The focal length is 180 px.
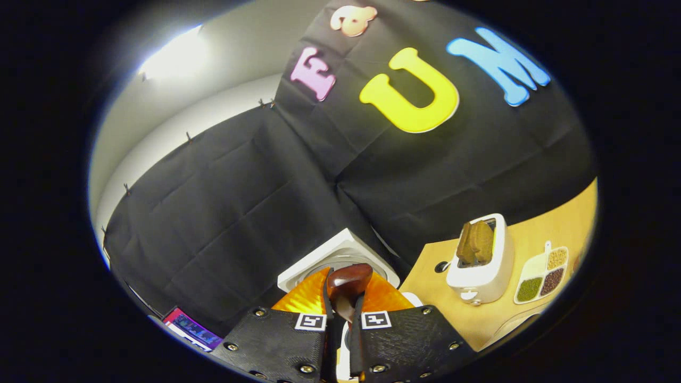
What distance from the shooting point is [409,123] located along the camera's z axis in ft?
1.691

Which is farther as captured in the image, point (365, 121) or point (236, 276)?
point (236, 276)

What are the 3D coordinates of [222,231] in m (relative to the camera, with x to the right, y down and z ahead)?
(-0.700, 0.245, 0.815)

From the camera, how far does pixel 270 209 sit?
3.286ft

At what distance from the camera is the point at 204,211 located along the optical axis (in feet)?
2.505

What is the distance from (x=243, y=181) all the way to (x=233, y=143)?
1.082 ft

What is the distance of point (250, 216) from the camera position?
93.2 centimetres

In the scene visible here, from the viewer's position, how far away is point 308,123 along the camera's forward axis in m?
0.792

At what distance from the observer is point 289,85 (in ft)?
2.410

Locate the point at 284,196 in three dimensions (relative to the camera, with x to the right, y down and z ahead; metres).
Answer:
(-0.356, 0.011, 1.040)

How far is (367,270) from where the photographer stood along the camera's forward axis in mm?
99

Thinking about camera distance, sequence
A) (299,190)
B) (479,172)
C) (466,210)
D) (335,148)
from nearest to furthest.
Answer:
(479,172) < (466,210) < (335,148) < (299,190)

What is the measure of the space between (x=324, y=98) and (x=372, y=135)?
1.042 feet

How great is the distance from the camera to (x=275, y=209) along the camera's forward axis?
102.0cm

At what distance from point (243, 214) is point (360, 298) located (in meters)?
1.023

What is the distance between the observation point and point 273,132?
907mm

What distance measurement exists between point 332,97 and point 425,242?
89.4 cm

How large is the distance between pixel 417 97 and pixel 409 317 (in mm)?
616

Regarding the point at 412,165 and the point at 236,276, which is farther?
the point at 236,276

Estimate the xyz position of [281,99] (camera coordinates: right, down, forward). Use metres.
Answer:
(-0.343, -0.619, 0.799)

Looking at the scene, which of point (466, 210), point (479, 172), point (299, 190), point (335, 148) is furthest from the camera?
point (299, 190)

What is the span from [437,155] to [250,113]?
1150 millimetres
